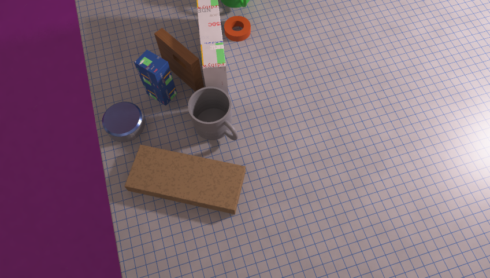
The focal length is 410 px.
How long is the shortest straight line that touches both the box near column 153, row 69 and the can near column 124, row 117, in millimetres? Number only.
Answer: 46
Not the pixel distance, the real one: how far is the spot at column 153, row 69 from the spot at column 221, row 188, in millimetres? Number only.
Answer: 273
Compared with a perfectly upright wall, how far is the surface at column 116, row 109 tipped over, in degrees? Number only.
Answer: 90
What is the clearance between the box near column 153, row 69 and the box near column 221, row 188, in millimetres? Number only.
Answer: 115
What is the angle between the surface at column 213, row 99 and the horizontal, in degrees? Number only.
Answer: 88
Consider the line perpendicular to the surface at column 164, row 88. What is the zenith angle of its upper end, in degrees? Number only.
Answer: 90
